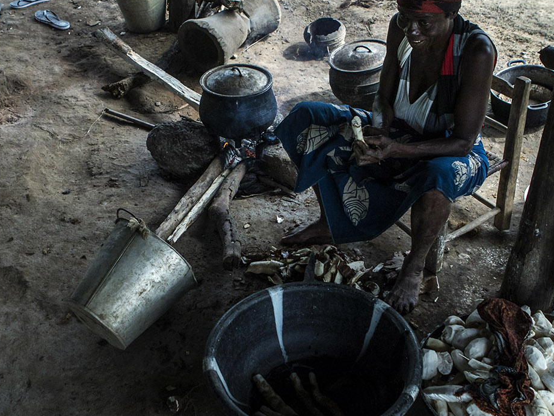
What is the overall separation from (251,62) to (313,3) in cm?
137

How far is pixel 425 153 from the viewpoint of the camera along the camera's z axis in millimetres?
3126

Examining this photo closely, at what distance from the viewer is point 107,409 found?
2.87m

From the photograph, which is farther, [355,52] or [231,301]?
[355,52]

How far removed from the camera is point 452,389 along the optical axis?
265 centimetres

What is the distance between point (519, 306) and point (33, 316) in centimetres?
240

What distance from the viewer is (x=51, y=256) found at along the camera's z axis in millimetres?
3645

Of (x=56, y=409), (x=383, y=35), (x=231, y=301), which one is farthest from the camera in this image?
(x=383, y=35)

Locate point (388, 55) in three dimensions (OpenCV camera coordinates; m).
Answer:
(0.57, -0.79, 3.41)

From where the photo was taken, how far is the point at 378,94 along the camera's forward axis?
11.7 feet

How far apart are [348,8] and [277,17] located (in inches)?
37.5

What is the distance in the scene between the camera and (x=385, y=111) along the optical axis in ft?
11.5

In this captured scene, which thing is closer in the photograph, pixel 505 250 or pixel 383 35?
pixel 505 250

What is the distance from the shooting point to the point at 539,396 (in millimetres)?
2602

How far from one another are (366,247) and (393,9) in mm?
3734

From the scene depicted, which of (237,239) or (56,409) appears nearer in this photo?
(56,409)

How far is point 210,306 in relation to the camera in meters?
3.42

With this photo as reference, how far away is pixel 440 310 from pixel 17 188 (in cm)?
273

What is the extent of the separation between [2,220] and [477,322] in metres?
2.77

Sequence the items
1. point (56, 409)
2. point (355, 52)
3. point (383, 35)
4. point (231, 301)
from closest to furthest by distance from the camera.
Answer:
point (56, 409) → point (231, 301) → point (355, 52) → point (383, 35)

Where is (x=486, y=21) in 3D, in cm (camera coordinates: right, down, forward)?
(199, -180, 645)

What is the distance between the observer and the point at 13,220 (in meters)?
3.87

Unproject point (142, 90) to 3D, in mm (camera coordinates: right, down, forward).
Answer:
(-1159, -1011, 5422)
